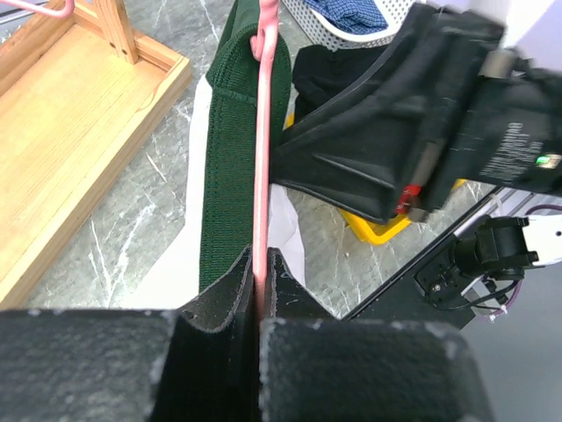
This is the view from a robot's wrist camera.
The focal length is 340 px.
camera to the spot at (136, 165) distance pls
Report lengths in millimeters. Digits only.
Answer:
539
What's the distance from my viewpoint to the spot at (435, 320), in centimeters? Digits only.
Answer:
55.2
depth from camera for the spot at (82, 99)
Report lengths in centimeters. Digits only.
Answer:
55.0
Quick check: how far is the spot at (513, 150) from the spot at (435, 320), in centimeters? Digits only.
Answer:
46.2
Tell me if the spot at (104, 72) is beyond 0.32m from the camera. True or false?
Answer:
True.
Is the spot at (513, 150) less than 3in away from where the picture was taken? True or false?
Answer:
False.
